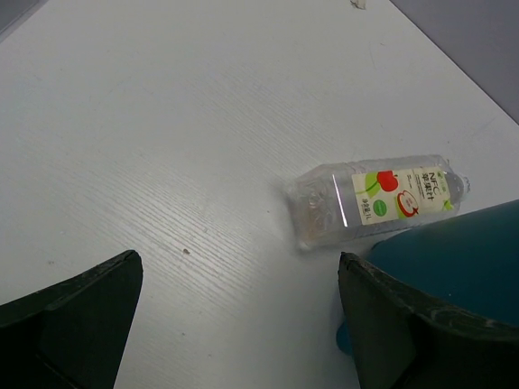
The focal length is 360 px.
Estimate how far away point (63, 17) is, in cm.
34.8
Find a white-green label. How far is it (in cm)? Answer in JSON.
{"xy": [393, 194], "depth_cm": 35.7}
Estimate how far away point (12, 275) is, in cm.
29.5
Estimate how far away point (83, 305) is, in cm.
9.8
